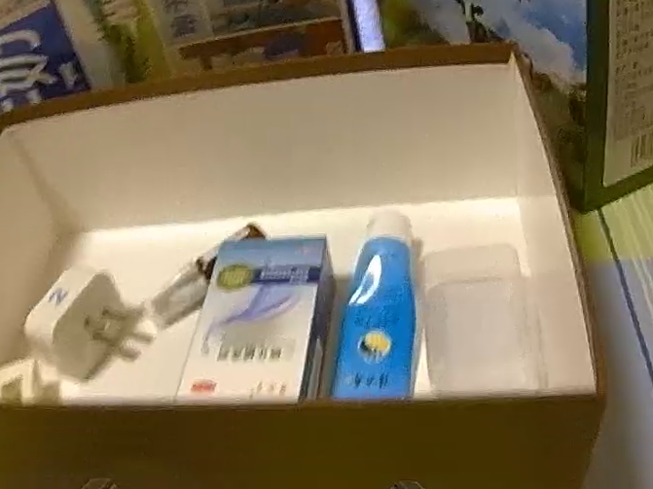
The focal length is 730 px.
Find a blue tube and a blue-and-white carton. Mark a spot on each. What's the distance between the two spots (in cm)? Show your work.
Blue tube: pixel (375, 321), depth ≈ 39.8 cm
Blue-and-white carton: pixel (261, 321), depth ≈ 38.5 cm
Difference in the image plane ≈ 6.3 cm
Depth difference = 39.8 - 38.5 = 1.3 cm
Straight-line distance = sqrt(difference in the image plane^2 + depth difference^2) = sqrt(6.3^2 + 1.3^2) = 6.4 cm
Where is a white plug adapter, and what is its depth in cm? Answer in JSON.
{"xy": [71, 321], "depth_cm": 42.0}
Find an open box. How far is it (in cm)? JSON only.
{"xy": [217, 467], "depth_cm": 28.7}
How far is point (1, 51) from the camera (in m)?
0.463
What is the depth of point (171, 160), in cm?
47.7
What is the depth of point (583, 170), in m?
0.412
